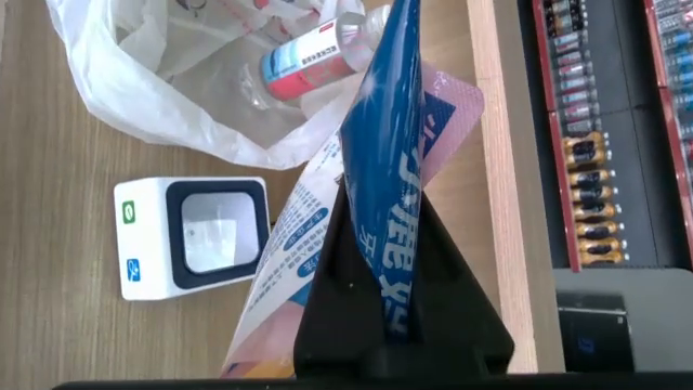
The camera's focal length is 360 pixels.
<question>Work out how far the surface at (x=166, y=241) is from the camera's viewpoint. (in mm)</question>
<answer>About 262 mm from the camera.</answer>
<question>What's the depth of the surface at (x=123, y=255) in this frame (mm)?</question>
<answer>I'd estimate 268 mm.</answer>
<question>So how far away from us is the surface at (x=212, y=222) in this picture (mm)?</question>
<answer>Somewhere near 308 mm.</answer>
